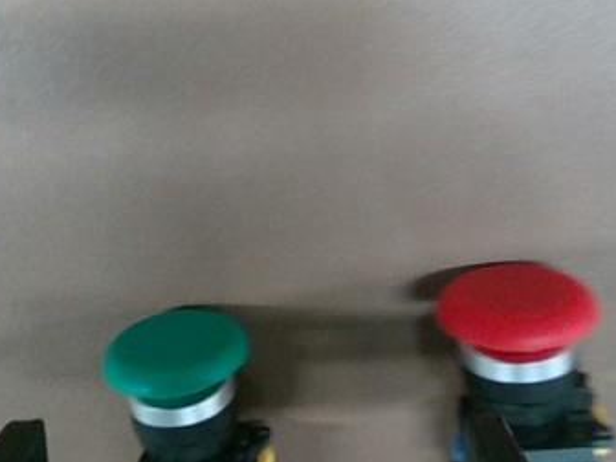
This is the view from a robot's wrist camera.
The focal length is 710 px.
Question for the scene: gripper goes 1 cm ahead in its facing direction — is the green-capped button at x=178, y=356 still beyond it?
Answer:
Yes
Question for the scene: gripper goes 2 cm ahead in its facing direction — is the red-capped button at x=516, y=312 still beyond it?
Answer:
No
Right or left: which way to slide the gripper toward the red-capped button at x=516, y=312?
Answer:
Right
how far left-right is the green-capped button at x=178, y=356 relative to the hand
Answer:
2.1 cm to the left
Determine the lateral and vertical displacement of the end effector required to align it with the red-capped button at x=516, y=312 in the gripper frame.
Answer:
6.2 cm to the right and 2.5 cm up
